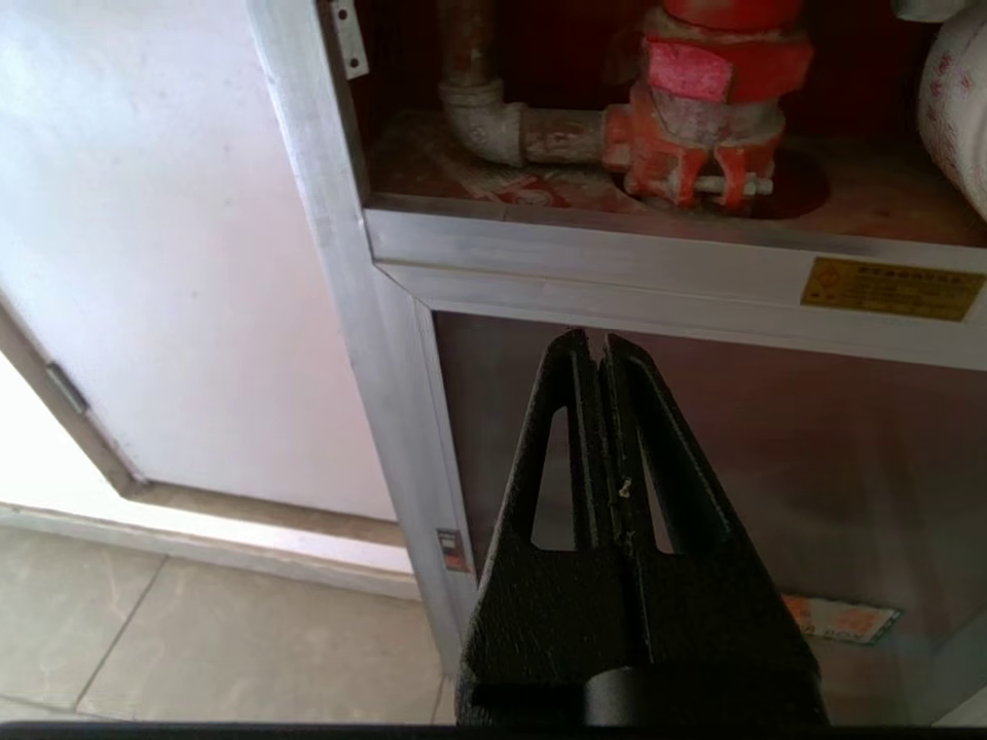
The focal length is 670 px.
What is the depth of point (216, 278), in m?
0.760
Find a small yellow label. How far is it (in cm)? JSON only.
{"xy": [858, 286], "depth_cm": 36.3}
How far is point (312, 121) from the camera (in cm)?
35.3
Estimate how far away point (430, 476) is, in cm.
58.1
